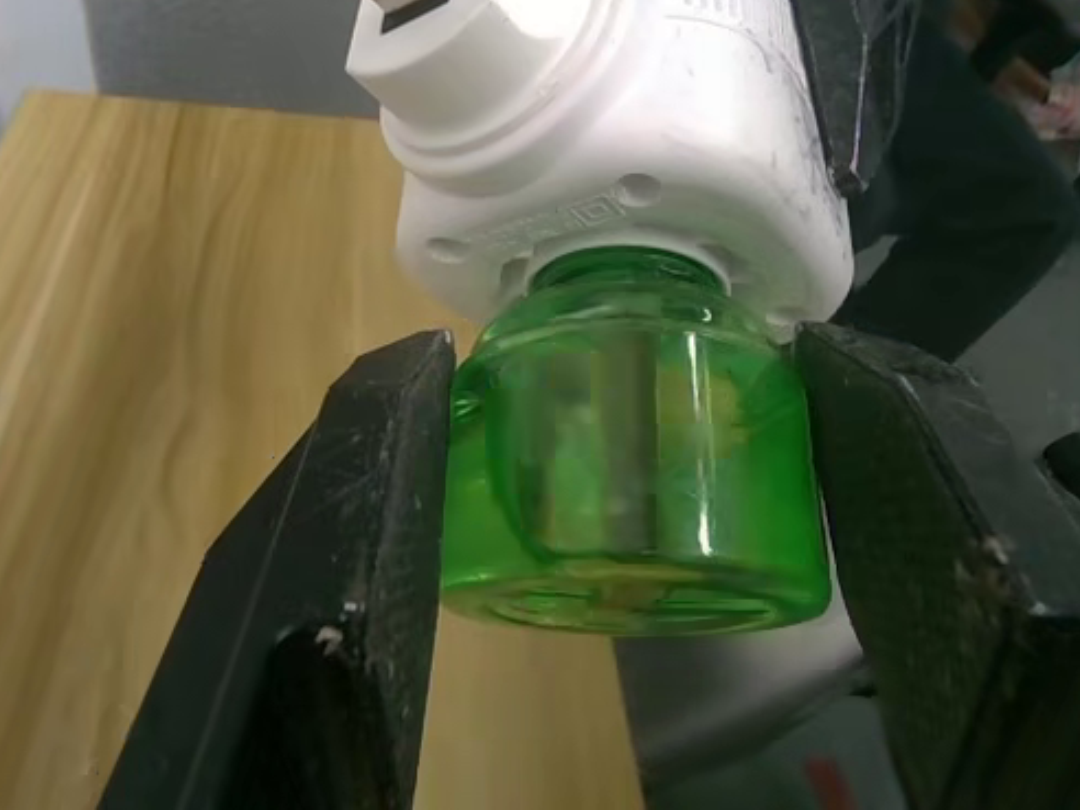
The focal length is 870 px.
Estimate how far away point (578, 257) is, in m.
0.095
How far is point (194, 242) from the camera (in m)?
0.468
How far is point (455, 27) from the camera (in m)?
0.086
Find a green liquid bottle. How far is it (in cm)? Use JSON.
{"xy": [633, 503], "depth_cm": 8.3}
